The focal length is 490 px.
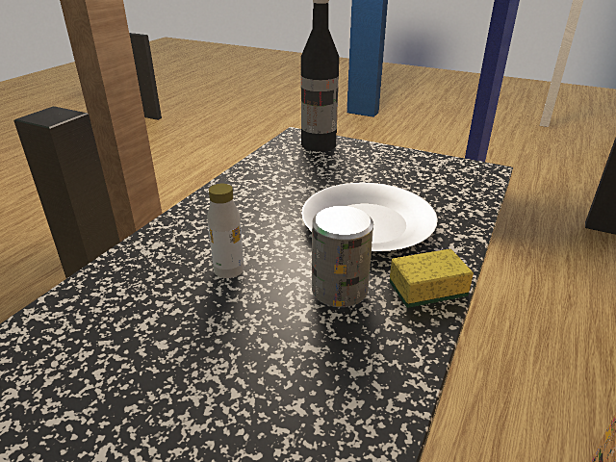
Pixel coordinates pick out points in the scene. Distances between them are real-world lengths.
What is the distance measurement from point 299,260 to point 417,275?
0.176 metres

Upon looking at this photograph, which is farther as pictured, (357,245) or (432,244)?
(432,244)

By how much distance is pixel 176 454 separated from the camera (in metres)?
0.448

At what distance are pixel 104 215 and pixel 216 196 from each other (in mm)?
1420

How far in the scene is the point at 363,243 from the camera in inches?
22.46

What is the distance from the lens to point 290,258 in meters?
0.708

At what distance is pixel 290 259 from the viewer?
2.315ft

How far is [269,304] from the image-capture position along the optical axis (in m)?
0.622

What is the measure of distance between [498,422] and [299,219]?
3.621ft

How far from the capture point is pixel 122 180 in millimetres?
2078

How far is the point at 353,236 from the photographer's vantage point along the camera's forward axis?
1.836ft

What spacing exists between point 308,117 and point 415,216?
13.55 inches

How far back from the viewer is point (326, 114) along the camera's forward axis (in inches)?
39.11

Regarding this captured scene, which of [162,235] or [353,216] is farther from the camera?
[162,235]

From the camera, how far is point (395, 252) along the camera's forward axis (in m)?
0.720

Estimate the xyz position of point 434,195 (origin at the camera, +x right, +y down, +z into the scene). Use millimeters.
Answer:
(225, -63, 869)

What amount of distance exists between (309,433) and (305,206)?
0.402 metres

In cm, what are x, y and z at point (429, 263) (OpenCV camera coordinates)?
(15.8, 4.2, 63.2)

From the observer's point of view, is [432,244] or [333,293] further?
[432,244]

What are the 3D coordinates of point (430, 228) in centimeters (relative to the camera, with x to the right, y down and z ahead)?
(18.6, -0.4, 74.0)
